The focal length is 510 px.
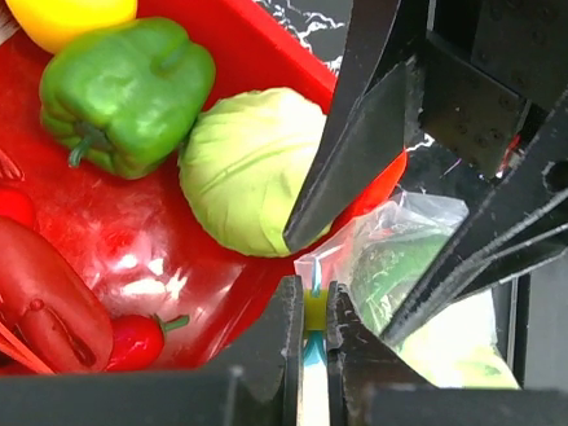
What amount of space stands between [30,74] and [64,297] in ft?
0.517

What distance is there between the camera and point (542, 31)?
13.7 centimetres

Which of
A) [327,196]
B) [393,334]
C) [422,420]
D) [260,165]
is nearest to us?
[422,420]

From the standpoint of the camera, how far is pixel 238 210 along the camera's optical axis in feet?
0.896

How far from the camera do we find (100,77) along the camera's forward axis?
255 millimetres

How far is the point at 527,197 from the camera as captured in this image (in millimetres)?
135

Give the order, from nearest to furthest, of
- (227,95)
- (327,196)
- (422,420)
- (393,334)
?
1. (422,420)
2. (393,334)
3. (327,196)
4. (227,95)

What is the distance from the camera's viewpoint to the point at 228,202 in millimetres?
273

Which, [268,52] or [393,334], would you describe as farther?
[268,52]

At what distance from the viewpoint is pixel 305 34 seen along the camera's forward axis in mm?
396

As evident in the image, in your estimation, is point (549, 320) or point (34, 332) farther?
point (549, 320)

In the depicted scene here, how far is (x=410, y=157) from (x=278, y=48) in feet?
0.553

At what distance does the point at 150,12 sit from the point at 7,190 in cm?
13.8

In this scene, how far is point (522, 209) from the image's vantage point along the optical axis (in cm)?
13.6

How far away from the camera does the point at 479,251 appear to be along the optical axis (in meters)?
0.146

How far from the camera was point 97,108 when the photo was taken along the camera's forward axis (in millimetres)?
253

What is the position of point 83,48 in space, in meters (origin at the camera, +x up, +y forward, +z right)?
(0.081, 0.259, -0.098)

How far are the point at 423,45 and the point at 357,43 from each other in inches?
1.06

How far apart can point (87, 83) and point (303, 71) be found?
0.385 ft

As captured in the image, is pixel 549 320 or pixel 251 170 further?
pixel 549 320

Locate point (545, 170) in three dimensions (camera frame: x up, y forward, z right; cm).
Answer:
(1.2, 13.0, 7.0)

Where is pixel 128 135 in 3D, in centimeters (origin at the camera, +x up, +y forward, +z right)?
(3.9, 26.1, -7.7)

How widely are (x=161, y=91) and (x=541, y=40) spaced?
0.626 ft
